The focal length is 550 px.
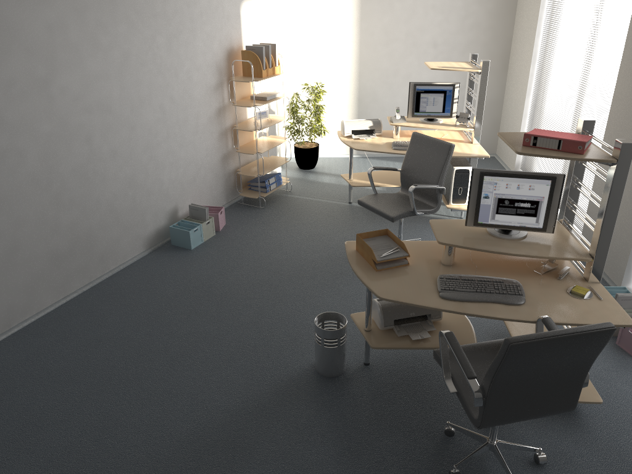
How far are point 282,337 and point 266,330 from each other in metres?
0.15

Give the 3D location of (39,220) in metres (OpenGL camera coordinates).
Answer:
(-2.05, 0.13, -4.06)

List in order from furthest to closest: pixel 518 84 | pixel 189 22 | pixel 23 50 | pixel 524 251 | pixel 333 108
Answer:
1. pixel 333 108
2. pixel 518 84
3. pixel 189 22
4. pixel 23 50
5. pixel 524 251

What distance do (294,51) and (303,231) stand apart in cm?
284

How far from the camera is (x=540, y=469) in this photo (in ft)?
9.47

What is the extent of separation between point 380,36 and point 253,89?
2.34m

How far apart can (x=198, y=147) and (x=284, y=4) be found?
2548 mm

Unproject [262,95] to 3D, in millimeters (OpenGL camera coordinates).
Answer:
(-572, 1518, -5866)

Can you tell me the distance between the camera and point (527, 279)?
3.21m

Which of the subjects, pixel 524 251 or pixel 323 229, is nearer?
pixel 524 251

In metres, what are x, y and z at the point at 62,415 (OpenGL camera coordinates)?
(-1.52, -1.07, -3.27)

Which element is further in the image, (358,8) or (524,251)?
(358,8)

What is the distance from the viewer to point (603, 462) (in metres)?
2.92

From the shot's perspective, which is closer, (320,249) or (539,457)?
(539,457)

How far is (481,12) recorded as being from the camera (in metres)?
6.86

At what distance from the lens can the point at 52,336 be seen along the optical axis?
3.98m

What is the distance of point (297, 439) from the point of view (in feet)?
10.1

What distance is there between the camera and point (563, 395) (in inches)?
98.8

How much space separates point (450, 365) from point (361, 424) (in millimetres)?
707

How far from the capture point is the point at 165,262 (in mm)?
4965

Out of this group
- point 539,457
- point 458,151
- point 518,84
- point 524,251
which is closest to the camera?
point 539,457

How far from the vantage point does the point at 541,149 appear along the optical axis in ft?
9.91

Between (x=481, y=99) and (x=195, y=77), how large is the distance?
282 centimetres
